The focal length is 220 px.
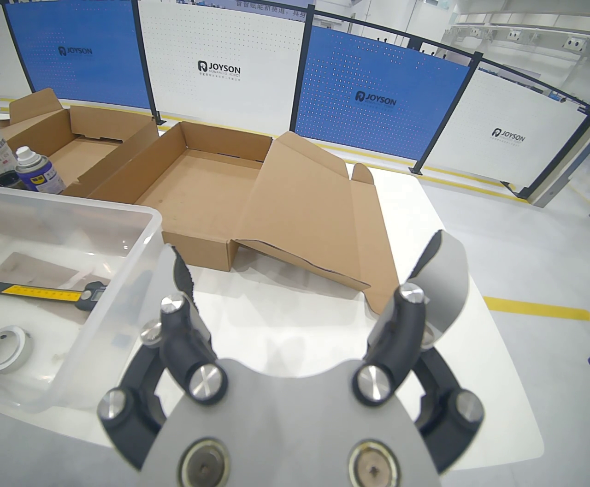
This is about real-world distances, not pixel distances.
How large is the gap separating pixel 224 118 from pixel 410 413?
2.724 metres

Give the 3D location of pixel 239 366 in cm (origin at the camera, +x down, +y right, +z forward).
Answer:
(3.7, -1.5, 6.1)

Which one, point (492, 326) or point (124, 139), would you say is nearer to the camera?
point (492, 326)

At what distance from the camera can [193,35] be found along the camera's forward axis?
1.835 meters

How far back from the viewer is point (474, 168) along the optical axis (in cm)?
239.5

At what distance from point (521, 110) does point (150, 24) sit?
3495 mm

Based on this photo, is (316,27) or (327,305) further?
(316,27)

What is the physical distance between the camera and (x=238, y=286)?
306mm

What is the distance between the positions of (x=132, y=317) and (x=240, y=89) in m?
2.470

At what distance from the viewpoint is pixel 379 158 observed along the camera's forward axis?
2471 millimetres

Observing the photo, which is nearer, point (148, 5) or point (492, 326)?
point (492, 326)

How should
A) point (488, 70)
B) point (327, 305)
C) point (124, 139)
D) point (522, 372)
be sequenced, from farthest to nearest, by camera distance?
point (488, 70) → point (522, 372) → point (124, 139) → point (327, 305)

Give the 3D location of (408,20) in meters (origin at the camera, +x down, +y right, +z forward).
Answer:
(-2.267, 1.214, 2.164)

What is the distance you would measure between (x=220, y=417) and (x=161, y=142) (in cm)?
50.5

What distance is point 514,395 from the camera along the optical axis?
0.256m

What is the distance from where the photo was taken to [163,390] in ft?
0.694

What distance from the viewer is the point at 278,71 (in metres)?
1.999

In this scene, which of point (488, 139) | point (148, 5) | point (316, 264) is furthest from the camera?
point (488, 139)

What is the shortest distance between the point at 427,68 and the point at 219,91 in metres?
1.932

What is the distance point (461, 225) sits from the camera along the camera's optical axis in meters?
1.846

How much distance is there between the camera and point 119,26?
178.3 centimetres

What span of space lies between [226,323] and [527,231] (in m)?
2.846

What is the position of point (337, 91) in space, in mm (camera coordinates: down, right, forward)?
(-1369, 416, 2063)
